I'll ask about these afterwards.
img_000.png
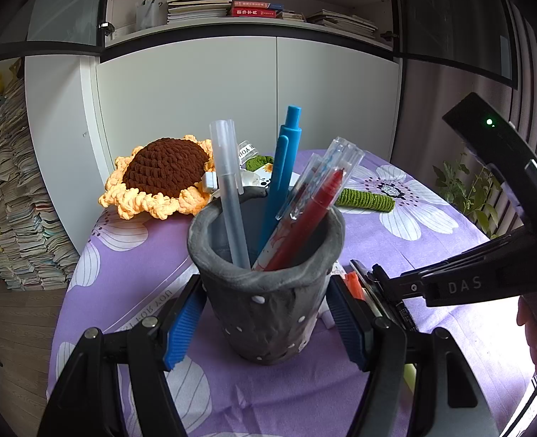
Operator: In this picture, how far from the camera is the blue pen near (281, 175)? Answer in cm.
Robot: Maybe 10.1 cm.
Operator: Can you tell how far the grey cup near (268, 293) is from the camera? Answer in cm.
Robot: Looks like 7.2 cm.
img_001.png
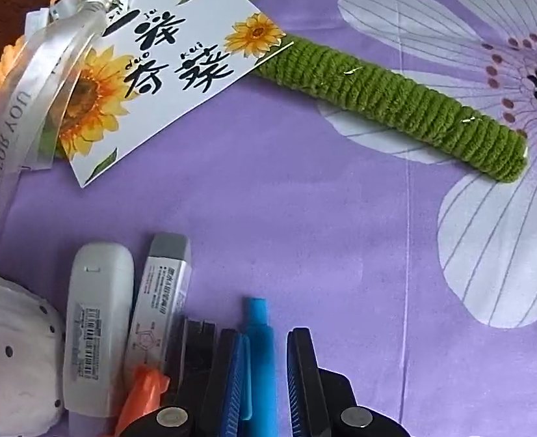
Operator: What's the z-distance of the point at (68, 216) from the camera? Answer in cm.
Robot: Its depth is about 17.4 cm.
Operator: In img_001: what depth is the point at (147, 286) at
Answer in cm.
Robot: Estimated at 14.4 cm.
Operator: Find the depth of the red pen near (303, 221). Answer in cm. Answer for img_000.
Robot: Depth: 9.6 cm.
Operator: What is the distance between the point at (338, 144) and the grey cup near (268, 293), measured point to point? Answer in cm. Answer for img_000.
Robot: Estimated: 6.7 cm.
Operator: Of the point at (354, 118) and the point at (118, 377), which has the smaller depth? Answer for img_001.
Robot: Looks like the point at (118, 377).
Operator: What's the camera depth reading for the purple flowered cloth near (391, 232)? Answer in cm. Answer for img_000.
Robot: 24.0 cm.
